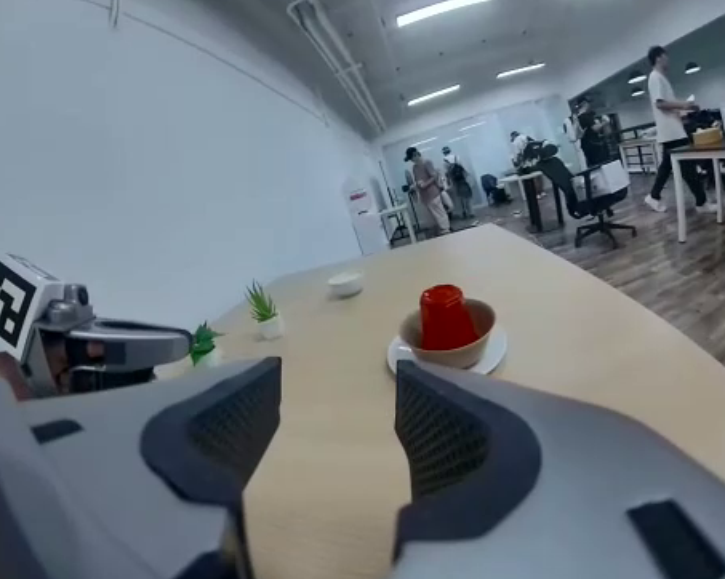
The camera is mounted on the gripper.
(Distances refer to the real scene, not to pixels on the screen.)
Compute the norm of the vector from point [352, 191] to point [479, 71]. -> Approximately 4.69 metres
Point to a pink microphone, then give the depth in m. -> I can't tell, because I don't see any pink microphone.
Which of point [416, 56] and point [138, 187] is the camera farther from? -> Point [416, 56]
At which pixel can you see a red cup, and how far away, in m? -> [445, 317], 0.27 metres
